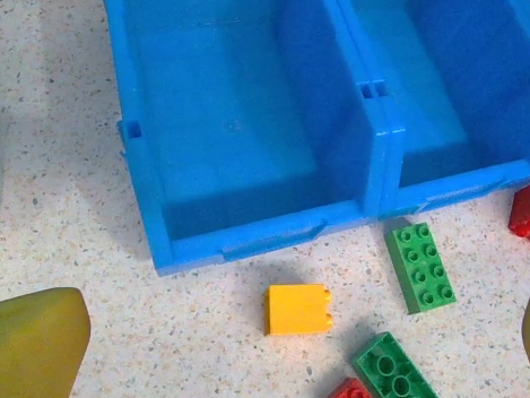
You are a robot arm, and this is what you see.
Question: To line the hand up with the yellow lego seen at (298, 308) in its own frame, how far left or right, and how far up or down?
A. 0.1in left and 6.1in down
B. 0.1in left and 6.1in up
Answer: A. 0.1in left and 6.1in down

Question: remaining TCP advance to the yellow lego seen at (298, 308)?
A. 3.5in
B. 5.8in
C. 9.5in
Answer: B. 5.8in

